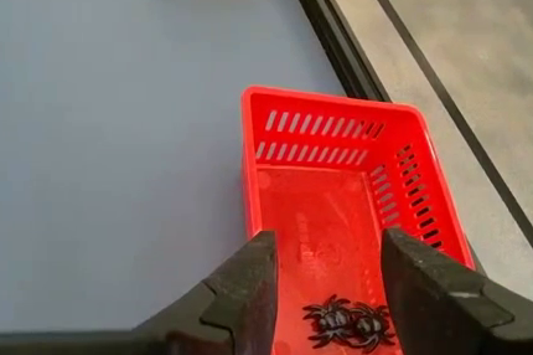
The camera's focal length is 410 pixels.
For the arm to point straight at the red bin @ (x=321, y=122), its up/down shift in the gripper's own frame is 0.7 cm up.
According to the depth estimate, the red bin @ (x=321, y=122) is 23.8 cm from the camera.
